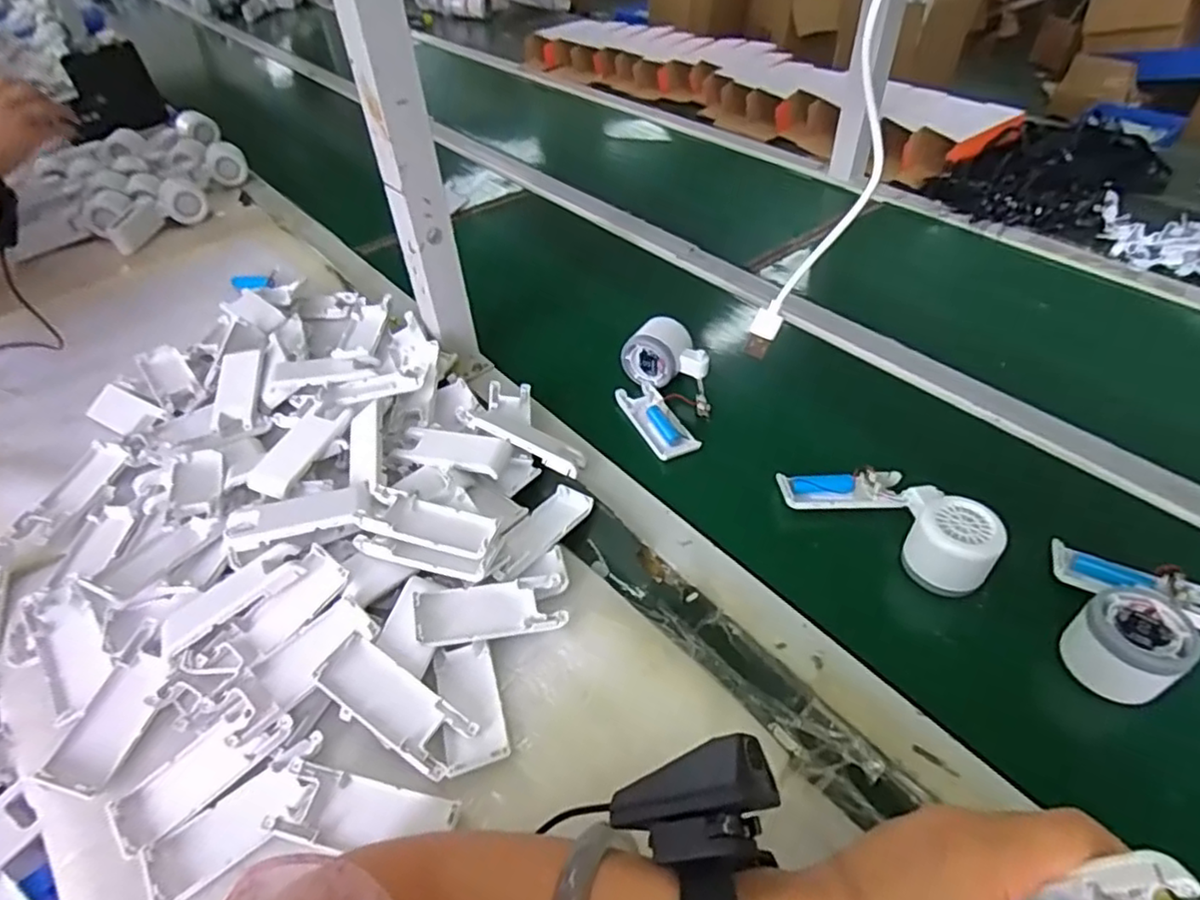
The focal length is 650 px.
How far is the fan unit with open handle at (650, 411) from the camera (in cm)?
63.1
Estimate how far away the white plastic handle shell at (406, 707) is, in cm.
41.0
